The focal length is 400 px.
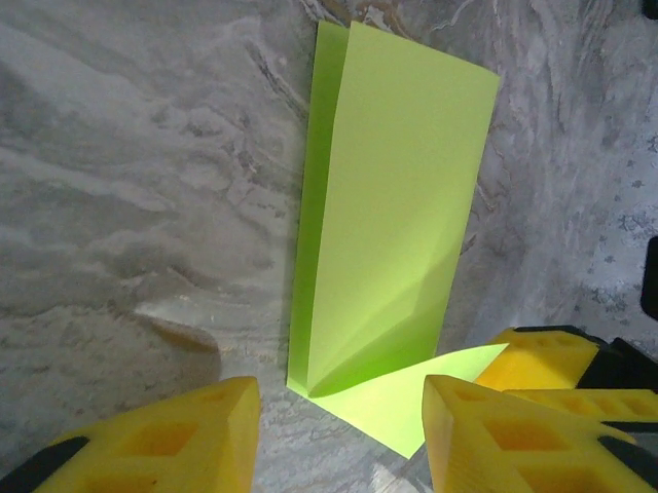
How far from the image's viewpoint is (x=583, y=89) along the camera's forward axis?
25.6cm

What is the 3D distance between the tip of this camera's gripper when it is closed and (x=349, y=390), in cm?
3.9

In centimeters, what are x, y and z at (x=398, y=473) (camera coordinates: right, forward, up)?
(3.5, 21.5, -12.2)

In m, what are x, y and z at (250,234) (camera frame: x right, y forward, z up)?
(-0.018, 0.089, 0.003)

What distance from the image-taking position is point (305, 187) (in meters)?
0.096

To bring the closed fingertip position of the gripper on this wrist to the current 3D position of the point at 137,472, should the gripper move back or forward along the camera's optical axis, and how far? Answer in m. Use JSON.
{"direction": "back", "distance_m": 0.034}

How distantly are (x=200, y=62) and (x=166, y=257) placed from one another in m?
0.035

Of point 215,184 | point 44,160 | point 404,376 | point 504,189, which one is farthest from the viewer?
point 504,189

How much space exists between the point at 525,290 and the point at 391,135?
0.243 m

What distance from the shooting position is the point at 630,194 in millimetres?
585

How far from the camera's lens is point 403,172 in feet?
0.389

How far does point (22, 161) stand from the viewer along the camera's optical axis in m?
0.055

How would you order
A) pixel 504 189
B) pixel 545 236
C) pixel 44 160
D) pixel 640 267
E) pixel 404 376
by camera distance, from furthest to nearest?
pixel 640 267, pixel 545 236, pixel 504 189, pixel 404 376, pixel 44 160

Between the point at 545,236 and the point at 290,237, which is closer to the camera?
the point at 290,237

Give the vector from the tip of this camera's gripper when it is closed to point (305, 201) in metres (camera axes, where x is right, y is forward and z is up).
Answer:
(-0.008, 0.005, 0.046)

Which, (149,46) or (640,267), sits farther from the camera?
(640,267)

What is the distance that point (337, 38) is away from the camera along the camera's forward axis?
8.9 centimetres

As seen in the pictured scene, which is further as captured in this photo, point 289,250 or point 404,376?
point 404,376

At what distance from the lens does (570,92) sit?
23.6 centimetres

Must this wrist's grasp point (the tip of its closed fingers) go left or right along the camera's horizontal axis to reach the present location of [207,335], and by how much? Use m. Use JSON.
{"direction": "left", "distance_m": 0.029}

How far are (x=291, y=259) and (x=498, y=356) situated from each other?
134 mm

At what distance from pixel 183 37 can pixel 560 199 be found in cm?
30.7

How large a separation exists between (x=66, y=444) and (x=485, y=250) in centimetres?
19.2

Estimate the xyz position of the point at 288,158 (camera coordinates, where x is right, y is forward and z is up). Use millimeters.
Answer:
(-10, 91, 20)

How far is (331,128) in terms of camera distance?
0.095m

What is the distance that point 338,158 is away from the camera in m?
0.098

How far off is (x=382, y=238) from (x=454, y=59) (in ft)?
0.194
